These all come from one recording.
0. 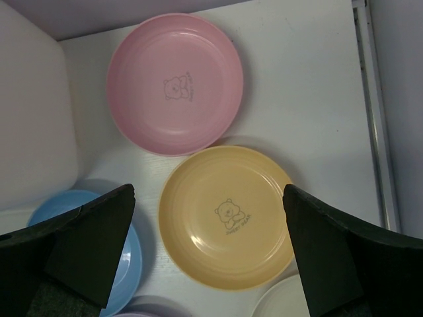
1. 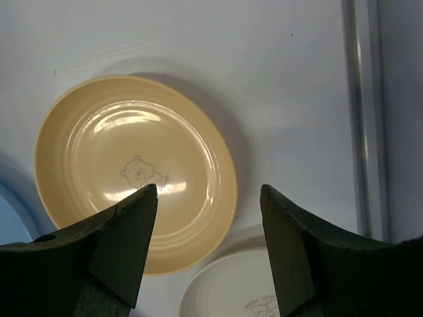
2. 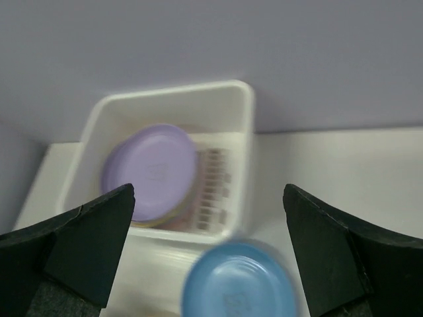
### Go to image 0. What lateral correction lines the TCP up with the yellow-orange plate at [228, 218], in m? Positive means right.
0.021

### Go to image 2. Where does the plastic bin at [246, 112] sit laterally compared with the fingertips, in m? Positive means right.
0.050

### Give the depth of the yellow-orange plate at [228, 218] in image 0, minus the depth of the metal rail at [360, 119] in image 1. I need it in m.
0.139

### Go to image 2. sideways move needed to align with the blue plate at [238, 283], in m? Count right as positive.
0.043

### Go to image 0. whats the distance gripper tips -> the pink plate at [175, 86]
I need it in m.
0.268

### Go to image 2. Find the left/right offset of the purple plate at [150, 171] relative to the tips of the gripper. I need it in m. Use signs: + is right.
-0.126

